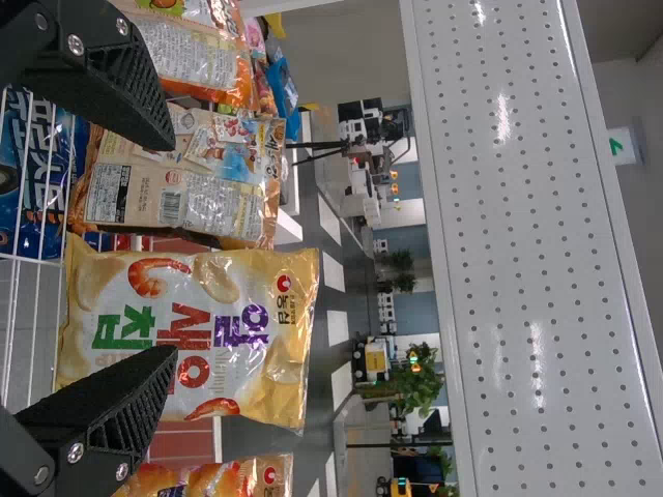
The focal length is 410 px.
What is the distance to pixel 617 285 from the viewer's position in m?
0.378

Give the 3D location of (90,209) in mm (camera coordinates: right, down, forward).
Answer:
(-236, -35, 389)

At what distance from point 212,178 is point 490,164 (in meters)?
0.285

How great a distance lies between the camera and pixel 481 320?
0.388 meters

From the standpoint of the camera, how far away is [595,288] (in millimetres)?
380

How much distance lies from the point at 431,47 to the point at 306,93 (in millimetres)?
2114

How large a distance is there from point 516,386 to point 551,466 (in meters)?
0.073

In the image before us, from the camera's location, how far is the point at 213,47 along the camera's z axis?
0.452 metres

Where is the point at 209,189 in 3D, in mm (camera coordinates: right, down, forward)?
(-129, -58, 417)

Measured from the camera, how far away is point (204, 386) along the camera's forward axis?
0.353 metres

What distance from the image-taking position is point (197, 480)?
1.230 ft

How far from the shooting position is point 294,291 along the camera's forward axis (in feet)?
1.312

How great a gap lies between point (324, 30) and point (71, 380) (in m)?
1.965

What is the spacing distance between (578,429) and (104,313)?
42.9 cm

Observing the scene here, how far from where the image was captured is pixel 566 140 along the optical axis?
411mm

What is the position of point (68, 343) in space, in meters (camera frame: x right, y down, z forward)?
(-0.225, 0.082, 0.340)

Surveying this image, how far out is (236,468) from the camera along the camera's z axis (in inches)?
15.28

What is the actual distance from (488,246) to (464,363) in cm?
11.6
